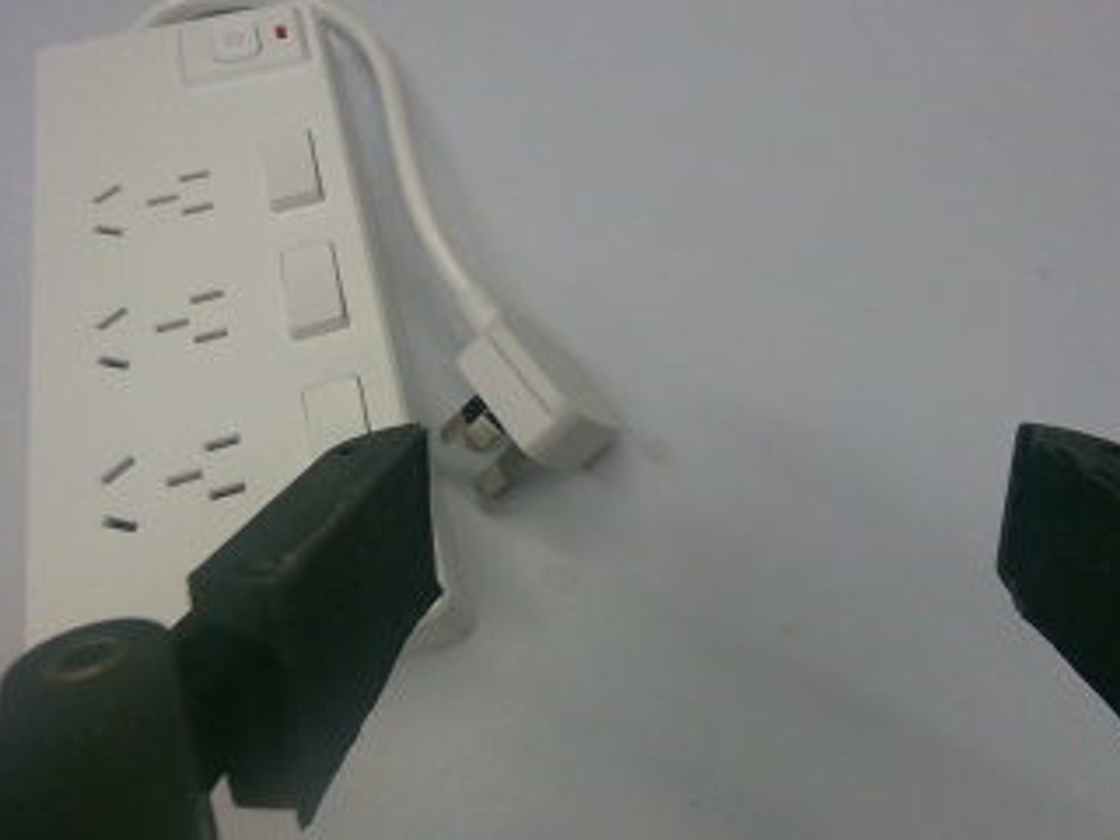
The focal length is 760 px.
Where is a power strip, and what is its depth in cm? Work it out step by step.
Position in the image: (211, 344)
Opposite edges: (33, 323), (386, 323)
Apparent size = 386 - 33 = 353 px
Physical size ≈ 9.0 cm
Distance = focal length × physical size / apparent size = 760 × 9.0 / 353 = 19.4 cm
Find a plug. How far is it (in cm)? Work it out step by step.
Position in the image: (537, 407)
Opposite edges: (460, 361), (567, 467)
Apparent size = √((567 - 460)² + (467 - 361)²) = 151 px
Physical size ≈ 3.6 cm
Distance = focal length × physical size / apparent size = 760 × 3.6 / 151 = 18.1 cm
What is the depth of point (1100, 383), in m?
0.219
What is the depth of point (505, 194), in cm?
24.7
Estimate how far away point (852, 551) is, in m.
0.195
